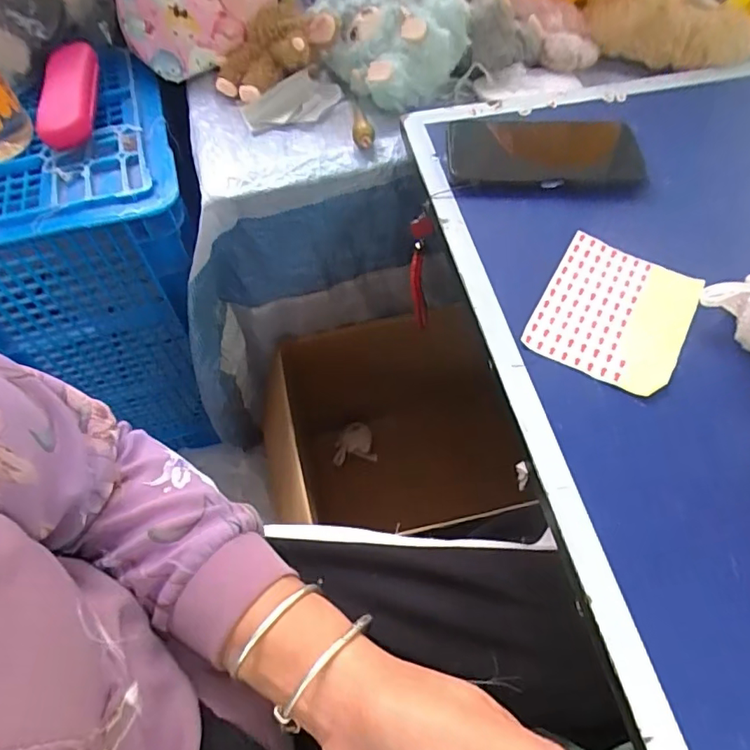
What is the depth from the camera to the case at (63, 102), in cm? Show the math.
Edges: (76, 41), (60, 150)
Physical size parallel to the image plane: about 11.0 cm
Size in pixels = sqrt((76 - 60)^2 + (150 - 41)^2) = 110 px
Focal length: about 530 px
Distance from the camera = focal length * physical size / size in pixels = 530 * 11.0 / 110 = 53.0 cm
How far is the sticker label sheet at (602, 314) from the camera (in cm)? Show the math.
Edges: (544, 291), (682, 347)
Physical size parallel to the image plane: about 10.9 cm
Size in pixels = sqrt((682 - 544)^2 + (347 - 291)^2) = 149 px
Distance from the camera = focal length * physical size / size in pixels = 530 * 10.9 / 149 = 38.8 cm
